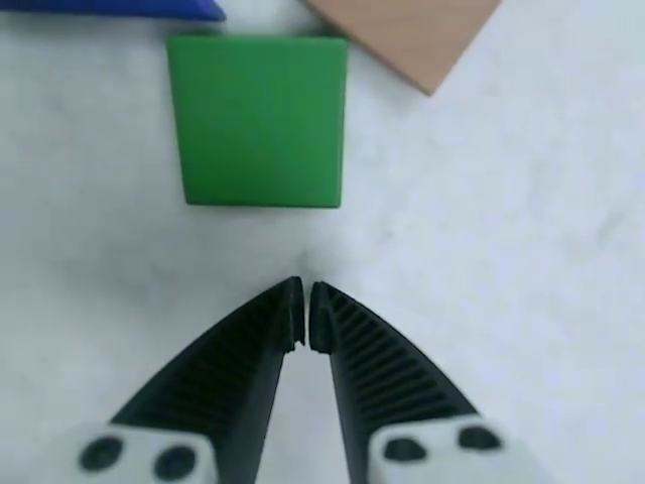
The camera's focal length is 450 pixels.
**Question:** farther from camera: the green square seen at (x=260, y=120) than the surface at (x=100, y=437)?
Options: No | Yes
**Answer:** Yes

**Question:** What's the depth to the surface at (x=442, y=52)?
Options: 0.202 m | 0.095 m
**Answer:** 0.095 m

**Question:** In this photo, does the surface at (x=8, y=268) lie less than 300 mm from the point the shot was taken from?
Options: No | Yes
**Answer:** Yes

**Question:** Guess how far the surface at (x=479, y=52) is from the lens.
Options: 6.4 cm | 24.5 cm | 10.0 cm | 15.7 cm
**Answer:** 10.0 cm

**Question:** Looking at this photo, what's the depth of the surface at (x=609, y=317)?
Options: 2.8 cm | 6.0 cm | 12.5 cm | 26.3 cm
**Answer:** 12.5 cm

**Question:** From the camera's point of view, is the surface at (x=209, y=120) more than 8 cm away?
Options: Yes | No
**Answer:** Yes

